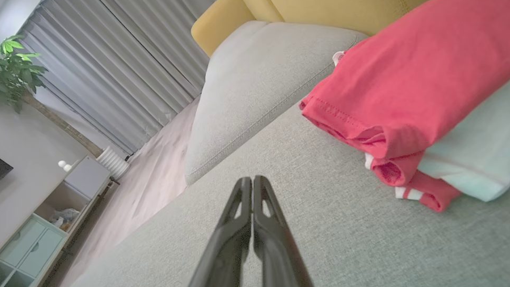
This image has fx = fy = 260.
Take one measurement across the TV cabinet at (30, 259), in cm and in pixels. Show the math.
Physical size ≈ 34.3 cm
Edges: (9, 241), (46, 273)
Apparent size = √((46 - 9)² + (273 - 241)²) = 49 px
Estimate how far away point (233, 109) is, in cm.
65.5
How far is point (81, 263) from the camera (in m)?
1.917
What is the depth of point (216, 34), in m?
2.567
